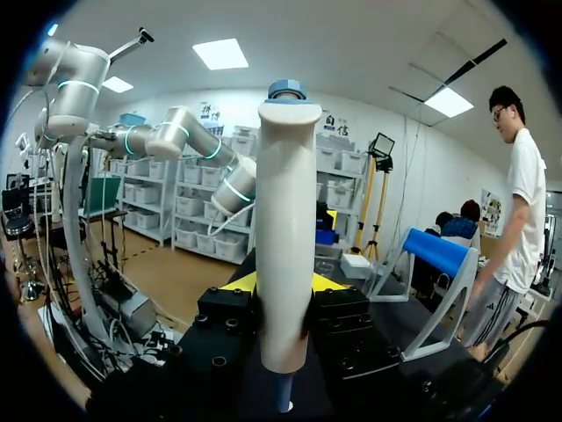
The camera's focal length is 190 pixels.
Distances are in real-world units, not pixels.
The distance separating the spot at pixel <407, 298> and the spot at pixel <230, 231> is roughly 2.3 m.
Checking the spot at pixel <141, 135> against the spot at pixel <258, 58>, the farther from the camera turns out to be the spot at pixel <258, 58>.
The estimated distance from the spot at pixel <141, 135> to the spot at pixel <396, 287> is 1.2 m.
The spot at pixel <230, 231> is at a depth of 2.5 m.
